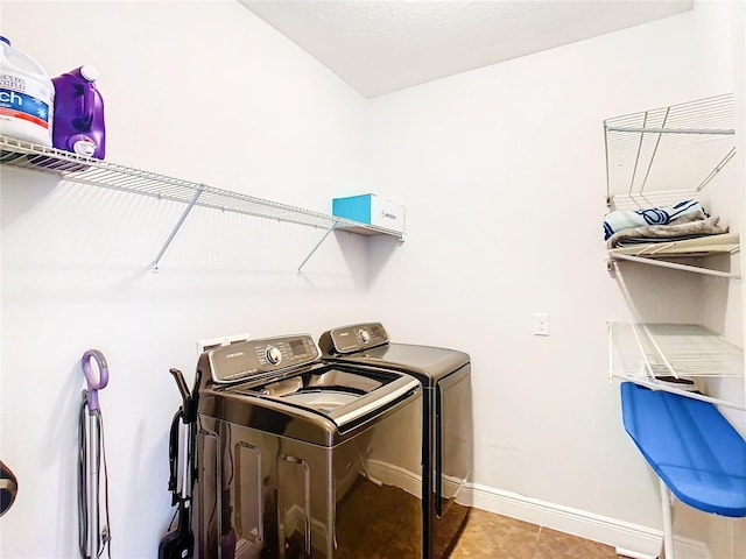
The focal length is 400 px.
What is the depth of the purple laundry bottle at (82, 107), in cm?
104.8
